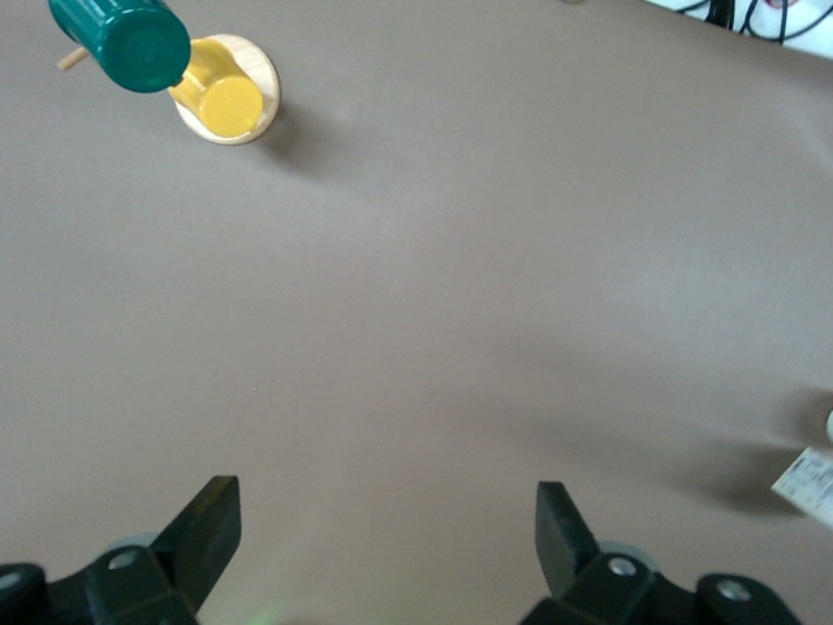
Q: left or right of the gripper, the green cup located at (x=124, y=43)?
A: Left.
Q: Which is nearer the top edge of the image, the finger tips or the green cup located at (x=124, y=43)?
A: The green cup located at (x=124, y=43).
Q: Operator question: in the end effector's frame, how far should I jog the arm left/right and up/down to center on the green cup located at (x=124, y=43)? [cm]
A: Left 20.8 cm and up 24.6 cm.
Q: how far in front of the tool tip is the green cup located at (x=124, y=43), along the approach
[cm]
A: About 22.6 cm.
